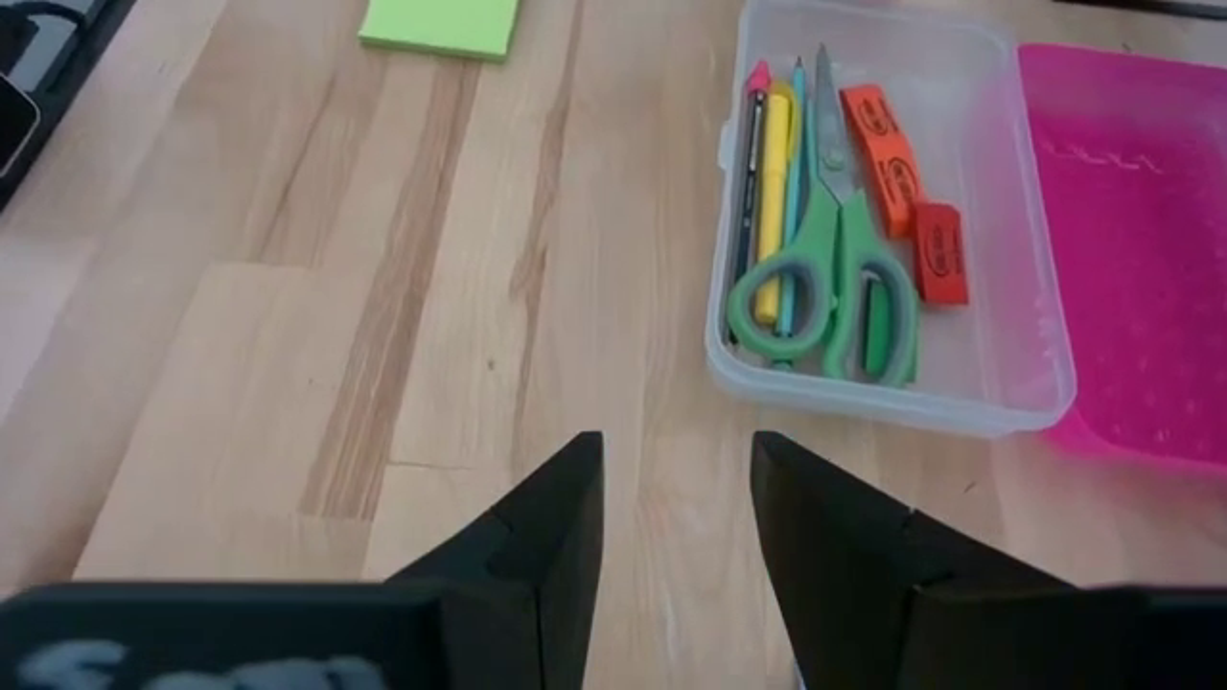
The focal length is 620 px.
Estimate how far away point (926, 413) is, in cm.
22.4
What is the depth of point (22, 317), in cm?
24.6
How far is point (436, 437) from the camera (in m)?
0.24
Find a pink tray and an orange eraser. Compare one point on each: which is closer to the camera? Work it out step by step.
Pink tray: pixel (1126, 108), depth ≈ 32.7 cm
Orange eraser: pixel (940, 221), depth ≈ 27.9 cm
Compare the depths: 27.9 < 32.7
Closer: orange eraser
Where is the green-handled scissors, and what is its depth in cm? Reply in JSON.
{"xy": [836, 252], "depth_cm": 26.6}
